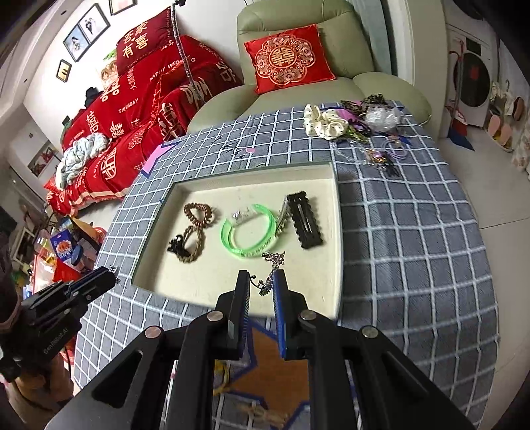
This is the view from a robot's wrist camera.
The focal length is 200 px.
- Would `dist(the brown star) < dist(the black hair clip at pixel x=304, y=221)` evaluate to true, with dist measured from the camera?
A: yes B: no
- A
- Pulled directly away from the camera, would the black hair clip lead the way ahead of the brown star?
A: no B: yes
- B
